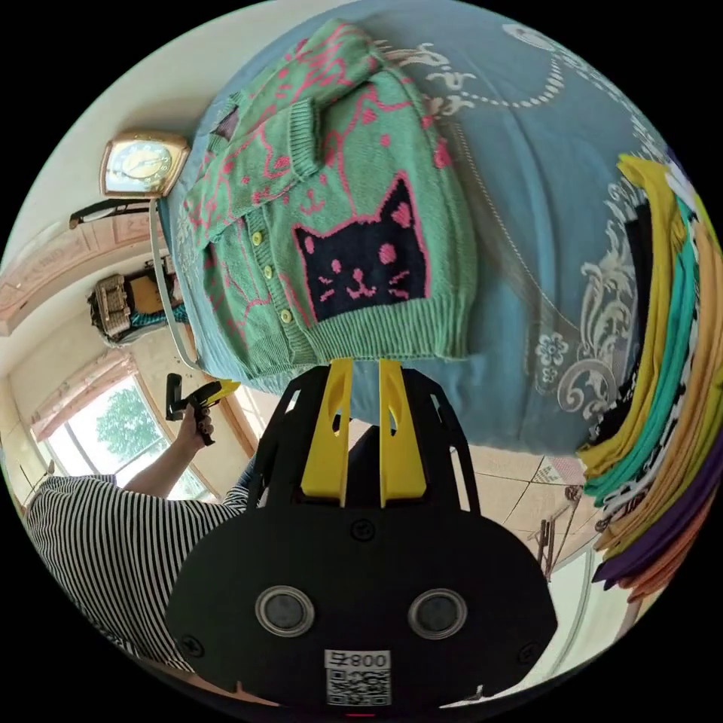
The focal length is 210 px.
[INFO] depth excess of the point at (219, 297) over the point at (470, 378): 277 millimetres.
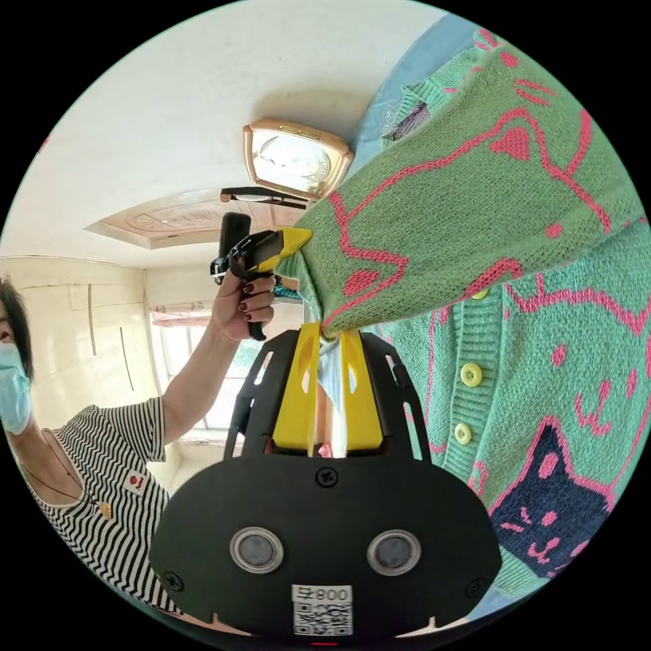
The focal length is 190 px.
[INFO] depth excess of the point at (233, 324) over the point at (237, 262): 42 millimetres.
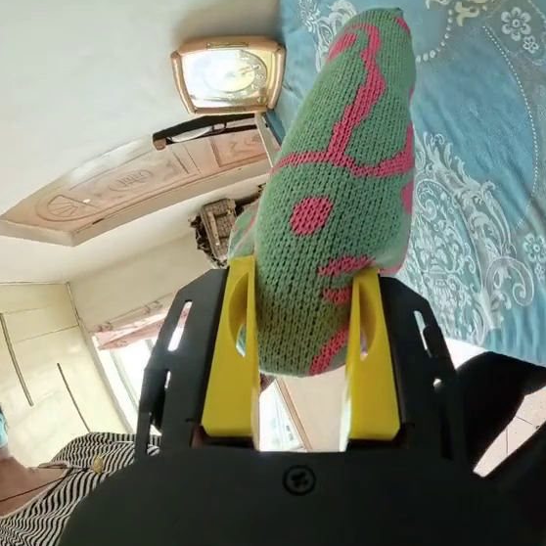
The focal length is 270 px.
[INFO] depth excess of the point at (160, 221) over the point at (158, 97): 1985 millimetres.
